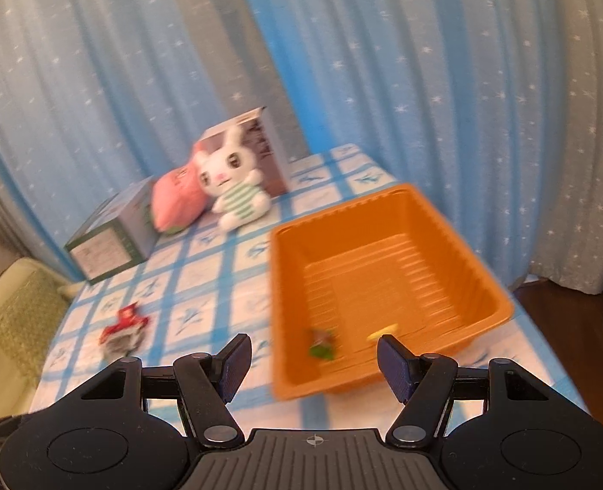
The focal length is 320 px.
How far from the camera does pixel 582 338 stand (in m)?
0.84

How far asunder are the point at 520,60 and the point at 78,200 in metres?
1.63

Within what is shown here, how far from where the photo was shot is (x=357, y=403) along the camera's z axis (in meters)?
0.28

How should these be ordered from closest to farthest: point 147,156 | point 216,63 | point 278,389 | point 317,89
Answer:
point 278,389, point 216,63, point 317,89, point 147,156

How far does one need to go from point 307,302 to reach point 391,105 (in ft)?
1.99

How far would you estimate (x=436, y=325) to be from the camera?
0.32m

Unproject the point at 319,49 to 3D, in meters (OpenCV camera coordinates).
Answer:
(0.042, -0.507, 0.723)

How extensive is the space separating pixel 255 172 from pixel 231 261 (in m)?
0.18

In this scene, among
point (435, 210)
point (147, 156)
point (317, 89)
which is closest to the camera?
point (435, 210)

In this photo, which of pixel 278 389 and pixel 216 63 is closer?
pixel 278 389

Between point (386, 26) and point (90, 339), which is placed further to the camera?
point (386, 26)

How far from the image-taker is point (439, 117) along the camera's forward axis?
72.7 centimetres

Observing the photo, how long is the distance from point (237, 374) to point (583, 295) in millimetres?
1480

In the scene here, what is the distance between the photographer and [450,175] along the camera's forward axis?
32.13 inches

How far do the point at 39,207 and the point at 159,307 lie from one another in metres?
1.19

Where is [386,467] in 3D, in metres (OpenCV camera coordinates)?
(0.014, 0.038, 0.045)

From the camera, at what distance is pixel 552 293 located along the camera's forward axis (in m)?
1.04

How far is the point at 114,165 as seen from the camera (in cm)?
94.8

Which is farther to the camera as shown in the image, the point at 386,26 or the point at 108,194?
the point at 108,194

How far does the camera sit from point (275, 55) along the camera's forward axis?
29.22 inches

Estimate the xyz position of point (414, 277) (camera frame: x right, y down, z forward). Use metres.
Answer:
(0.143, 0.041, 0.387)

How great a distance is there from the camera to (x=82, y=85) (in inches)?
30.31

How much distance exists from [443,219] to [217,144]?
1.599 ft
